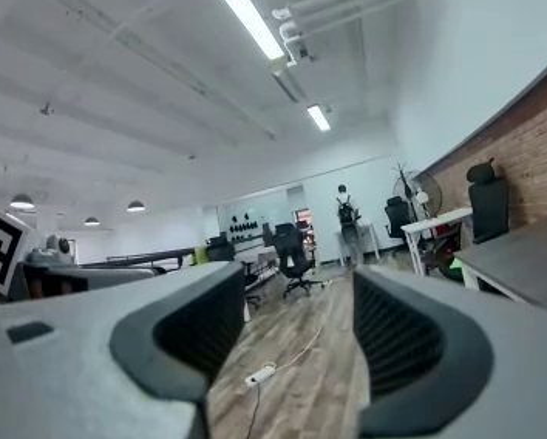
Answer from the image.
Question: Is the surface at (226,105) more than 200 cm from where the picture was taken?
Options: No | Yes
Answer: Yes

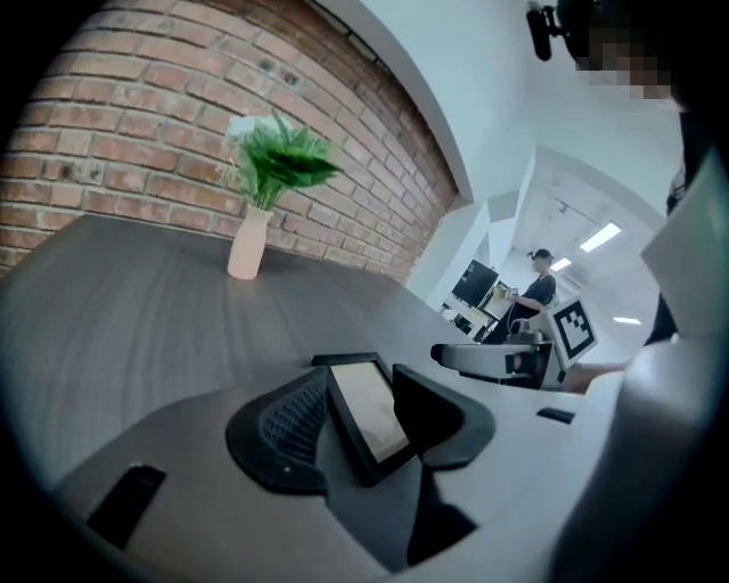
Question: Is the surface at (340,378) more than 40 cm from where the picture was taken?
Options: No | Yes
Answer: No

